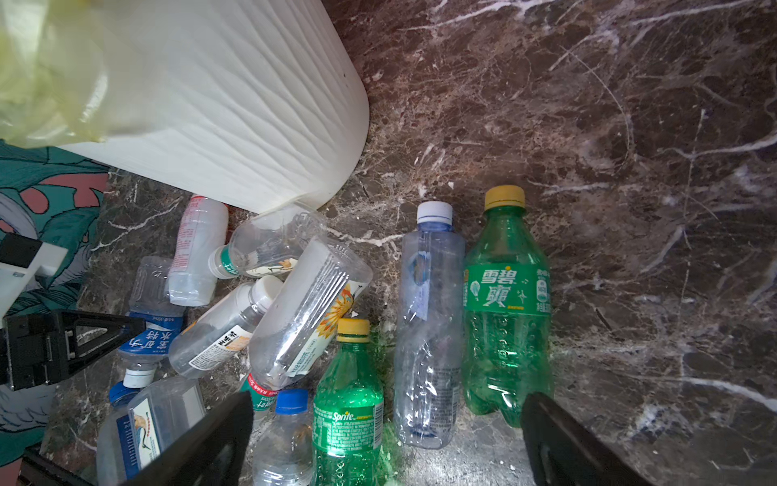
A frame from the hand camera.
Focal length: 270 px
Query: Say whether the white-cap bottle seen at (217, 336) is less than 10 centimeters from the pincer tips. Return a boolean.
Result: false
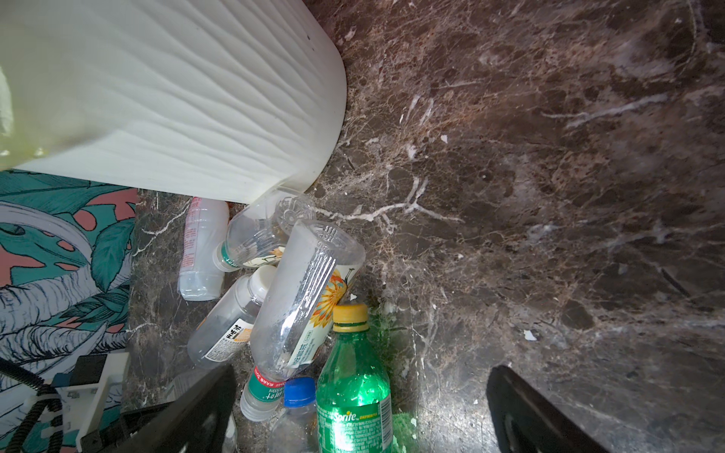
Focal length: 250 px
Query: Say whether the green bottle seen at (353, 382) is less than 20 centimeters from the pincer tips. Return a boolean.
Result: true
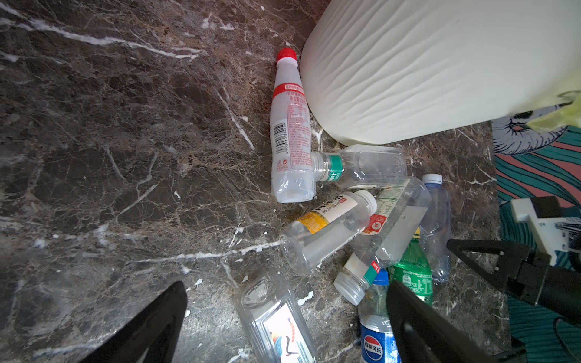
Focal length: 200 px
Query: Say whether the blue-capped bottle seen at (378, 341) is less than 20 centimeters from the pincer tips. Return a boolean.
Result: false
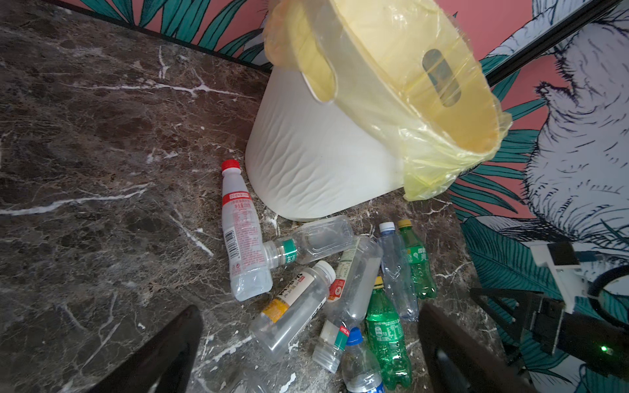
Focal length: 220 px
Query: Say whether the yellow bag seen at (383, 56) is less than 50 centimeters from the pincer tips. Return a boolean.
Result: true
